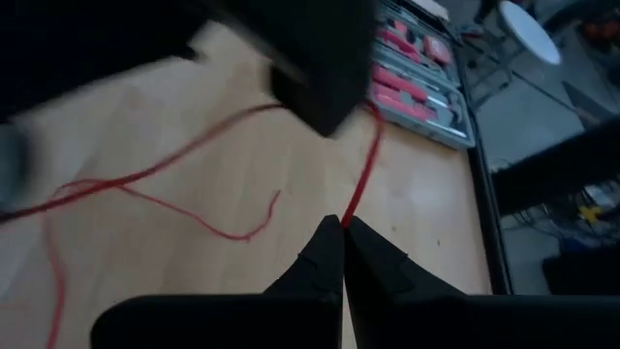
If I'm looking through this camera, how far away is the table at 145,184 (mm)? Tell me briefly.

The table at 145,184 lies at roughly 262 mm from the camera.

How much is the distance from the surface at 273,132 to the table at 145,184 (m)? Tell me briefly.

Taking depth into account, the surface at 273,132 and the table at 145,184 are 0.141 m apart.

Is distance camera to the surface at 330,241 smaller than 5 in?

Yes

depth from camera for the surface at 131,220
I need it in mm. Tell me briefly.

The z-distance from the camera to the surface at 131,220 is 245 mm.

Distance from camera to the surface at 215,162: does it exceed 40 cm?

No

